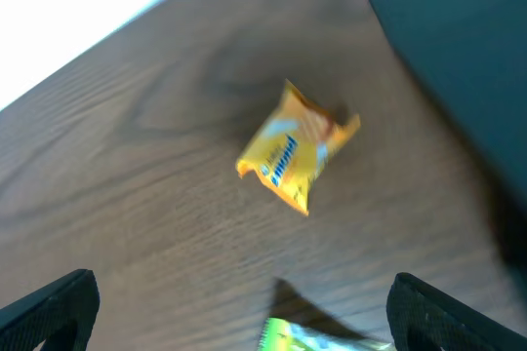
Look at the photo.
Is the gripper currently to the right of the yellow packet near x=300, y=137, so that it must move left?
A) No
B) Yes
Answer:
A) No
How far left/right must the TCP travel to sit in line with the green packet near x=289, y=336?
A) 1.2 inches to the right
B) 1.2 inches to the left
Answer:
A) 1.2 inches to the right
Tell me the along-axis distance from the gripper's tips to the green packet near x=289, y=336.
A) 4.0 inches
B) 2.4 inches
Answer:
B) 2.4 inches
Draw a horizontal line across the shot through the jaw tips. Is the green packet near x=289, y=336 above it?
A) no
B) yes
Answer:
A) no
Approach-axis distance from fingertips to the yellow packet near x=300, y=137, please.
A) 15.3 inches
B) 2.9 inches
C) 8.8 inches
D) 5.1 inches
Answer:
D) 5.1 inches
